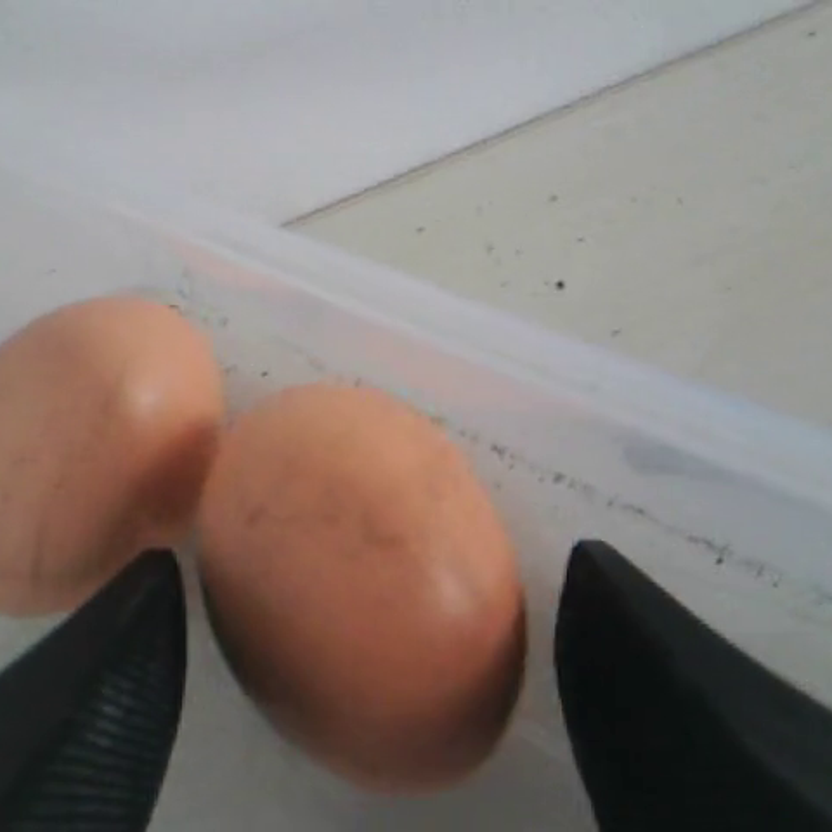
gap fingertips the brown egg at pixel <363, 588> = 2.2 cm
